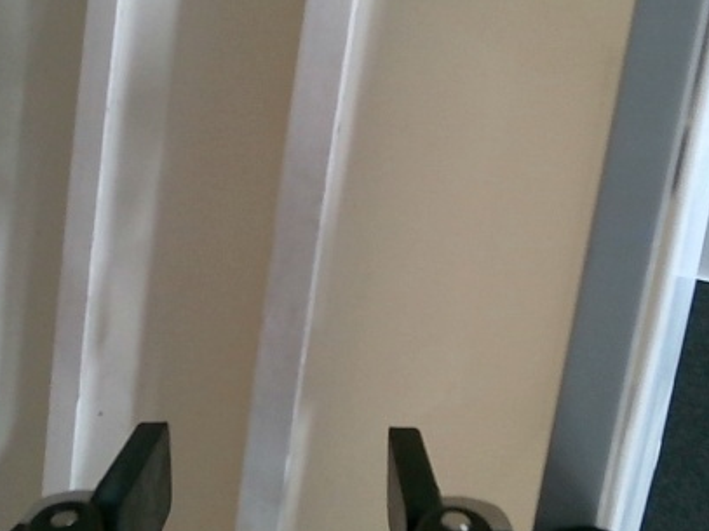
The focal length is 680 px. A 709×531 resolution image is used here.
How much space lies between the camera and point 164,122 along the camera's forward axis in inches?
7.05

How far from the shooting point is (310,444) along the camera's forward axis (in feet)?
0.517

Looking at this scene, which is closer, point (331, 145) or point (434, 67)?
point (331, 145)

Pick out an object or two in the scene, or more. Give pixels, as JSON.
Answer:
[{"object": "topmost drawer", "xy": [486, 150]}]

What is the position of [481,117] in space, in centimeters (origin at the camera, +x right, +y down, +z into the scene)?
(4.3, -5.1, 23.0)

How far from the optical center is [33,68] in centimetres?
21.4

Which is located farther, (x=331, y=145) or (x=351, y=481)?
(x=351, y=481)

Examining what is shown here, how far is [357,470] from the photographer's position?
0.179 m

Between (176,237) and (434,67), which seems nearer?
(434,67)

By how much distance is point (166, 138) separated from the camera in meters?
0.181

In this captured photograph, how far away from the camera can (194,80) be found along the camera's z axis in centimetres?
18.2

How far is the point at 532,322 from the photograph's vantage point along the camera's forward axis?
26.2 centimetres

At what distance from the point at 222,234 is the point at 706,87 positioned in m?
0.135

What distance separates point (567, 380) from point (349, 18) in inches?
3.18

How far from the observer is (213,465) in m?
0.215

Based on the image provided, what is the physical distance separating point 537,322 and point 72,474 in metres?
0.170

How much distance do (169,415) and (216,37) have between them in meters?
0.111

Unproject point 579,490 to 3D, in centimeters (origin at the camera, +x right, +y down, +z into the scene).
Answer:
(3.7, 3.7, 11.5)
